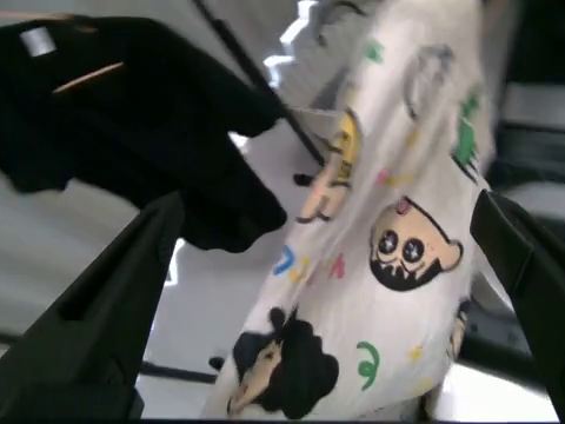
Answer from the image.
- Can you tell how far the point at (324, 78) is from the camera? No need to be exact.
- 1.18 metres
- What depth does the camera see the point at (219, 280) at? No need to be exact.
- 1.42 metres
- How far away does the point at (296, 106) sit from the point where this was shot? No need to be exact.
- 1.18 metres
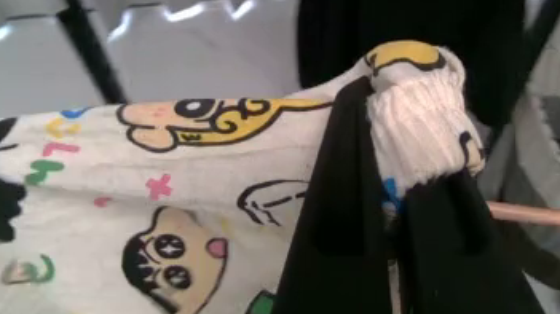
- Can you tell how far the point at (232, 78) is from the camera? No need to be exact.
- 1.50 metres
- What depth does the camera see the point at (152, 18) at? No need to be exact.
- 1.60 metres
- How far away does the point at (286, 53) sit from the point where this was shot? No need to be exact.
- 1.54 metres
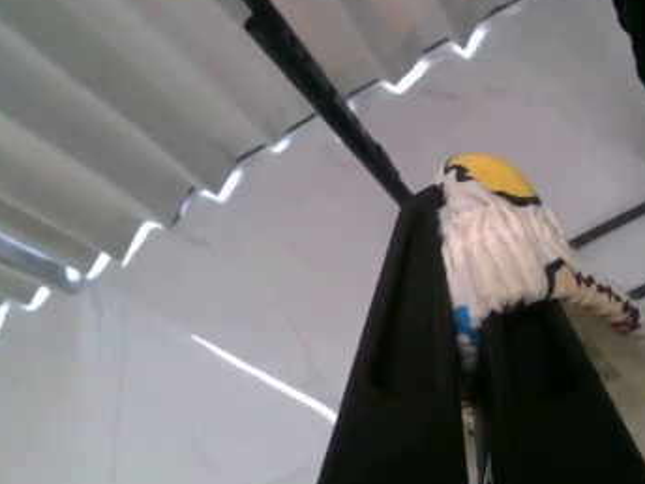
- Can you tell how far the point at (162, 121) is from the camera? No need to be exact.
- 1.51 metres
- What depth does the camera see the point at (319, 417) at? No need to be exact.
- 1.19 metres
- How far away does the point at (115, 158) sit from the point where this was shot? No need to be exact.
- 1.54 metres
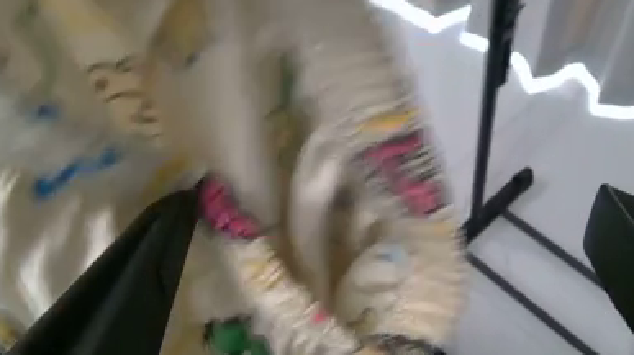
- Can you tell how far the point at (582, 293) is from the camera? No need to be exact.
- 1.05 metres
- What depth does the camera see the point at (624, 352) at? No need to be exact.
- 0.96 metres
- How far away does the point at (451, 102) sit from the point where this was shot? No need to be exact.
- 1.40 metres
